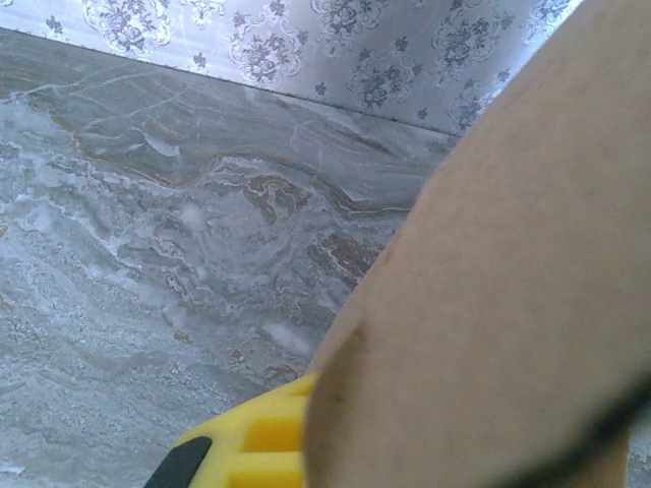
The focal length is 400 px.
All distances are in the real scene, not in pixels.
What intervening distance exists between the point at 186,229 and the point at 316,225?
98mm

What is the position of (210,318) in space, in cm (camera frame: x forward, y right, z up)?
(24.8, -7.5, -4.6)

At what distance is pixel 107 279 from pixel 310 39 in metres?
0.26

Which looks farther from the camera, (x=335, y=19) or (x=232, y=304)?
(x=335, y=19)

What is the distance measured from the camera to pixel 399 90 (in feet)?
1.34

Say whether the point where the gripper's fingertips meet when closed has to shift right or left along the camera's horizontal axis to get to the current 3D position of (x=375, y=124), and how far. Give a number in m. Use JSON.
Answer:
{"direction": "right", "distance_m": 0.046}

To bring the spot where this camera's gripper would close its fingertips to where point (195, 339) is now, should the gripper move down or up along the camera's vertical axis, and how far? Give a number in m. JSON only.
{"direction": "down", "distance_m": 0.022}

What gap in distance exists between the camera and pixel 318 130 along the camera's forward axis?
384mm

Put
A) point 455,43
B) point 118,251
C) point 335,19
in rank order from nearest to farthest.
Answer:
point 118,251 < point 335,19 < point 455,43

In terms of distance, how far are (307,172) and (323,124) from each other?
0.07m

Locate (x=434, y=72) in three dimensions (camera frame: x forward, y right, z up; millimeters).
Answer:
(394, 103, 171)

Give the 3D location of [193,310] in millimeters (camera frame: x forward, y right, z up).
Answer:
(248, -85, -41)

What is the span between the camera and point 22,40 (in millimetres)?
327

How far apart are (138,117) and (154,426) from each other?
237 millimetres

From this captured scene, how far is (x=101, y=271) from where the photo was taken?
0.796ft

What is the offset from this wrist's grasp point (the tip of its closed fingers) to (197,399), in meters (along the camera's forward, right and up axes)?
(0.128, -0.075, -0.051)

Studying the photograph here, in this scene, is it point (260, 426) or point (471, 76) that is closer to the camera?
point (260, 426)

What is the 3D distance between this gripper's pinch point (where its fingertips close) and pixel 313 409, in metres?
0.02

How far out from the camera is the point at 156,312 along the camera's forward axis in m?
0.24

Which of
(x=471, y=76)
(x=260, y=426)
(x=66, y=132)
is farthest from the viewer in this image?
(x=471, y=76)

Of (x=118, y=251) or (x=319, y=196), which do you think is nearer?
(x=118, y=251)

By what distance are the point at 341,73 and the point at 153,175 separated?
8.06 inches

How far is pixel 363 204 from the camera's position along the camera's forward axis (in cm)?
34.8

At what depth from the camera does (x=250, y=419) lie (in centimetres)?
6.9

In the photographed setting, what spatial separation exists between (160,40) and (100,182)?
15.3 centimetres

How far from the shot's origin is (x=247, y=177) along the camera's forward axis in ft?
1.06

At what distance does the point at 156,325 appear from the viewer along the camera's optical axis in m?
0.24
